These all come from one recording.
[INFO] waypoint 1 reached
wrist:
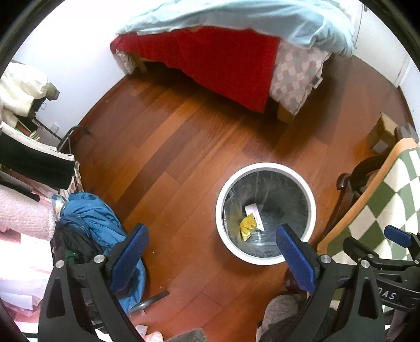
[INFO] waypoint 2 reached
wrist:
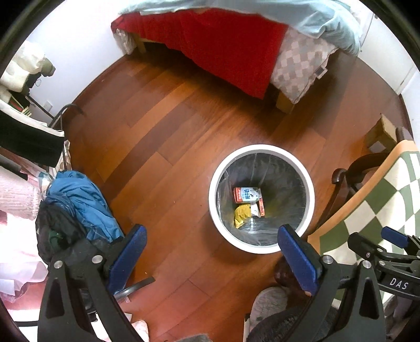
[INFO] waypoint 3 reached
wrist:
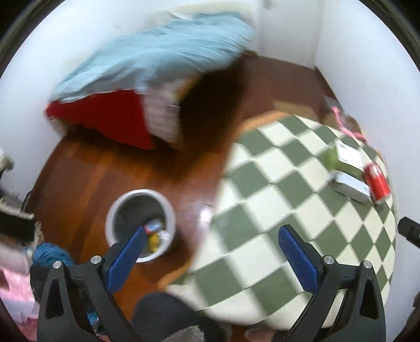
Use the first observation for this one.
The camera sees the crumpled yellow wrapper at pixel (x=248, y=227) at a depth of 53.2 centimetres.
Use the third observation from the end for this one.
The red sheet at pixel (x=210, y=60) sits 60.8 centimetres from the camera.
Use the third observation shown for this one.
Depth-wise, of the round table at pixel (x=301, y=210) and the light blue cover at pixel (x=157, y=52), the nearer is the round table.
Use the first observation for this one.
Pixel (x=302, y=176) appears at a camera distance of 63.0 centimetres.
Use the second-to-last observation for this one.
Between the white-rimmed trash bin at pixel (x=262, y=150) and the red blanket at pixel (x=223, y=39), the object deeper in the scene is the red blanket.
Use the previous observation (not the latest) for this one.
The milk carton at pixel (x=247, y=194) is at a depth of 51.7 centimetres.
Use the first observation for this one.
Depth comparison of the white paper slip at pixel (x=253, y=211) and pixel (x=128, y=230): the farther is pixel (x=128, y=230).
